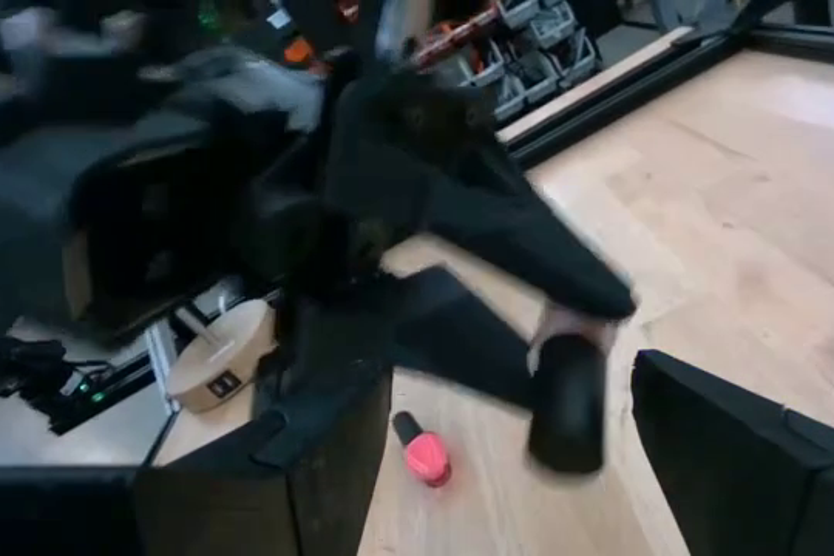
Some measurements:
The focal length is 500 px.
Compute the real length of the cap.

Probably 2.9 centimeters.

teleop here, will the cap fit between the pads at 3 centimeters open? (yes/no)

Yes.

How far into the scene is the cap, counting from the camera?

Estimated at 9.8 centimeters.

